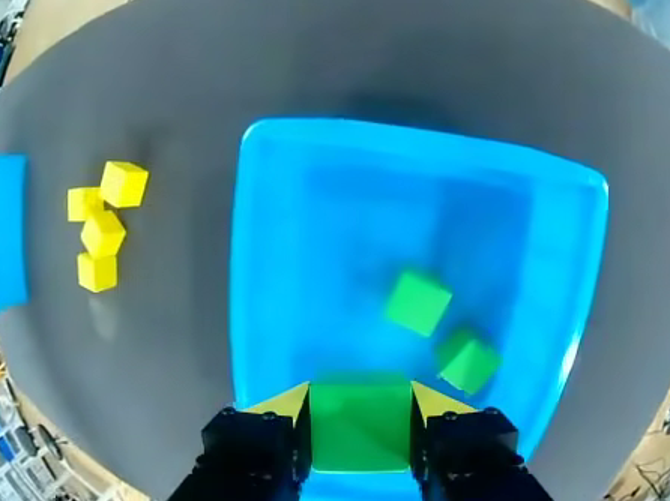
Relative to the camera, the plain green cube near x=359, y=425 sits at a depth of 96 mm.
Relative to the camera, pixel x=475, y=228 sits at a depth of 182 mm.
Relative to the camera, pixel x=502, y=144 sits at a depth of 111 mm.
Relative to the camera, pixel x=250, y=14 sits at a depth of 194 mm.
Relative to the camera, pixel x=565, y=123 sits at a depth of 162 mm.
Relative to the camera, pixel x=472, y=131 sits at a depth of 178 mm.
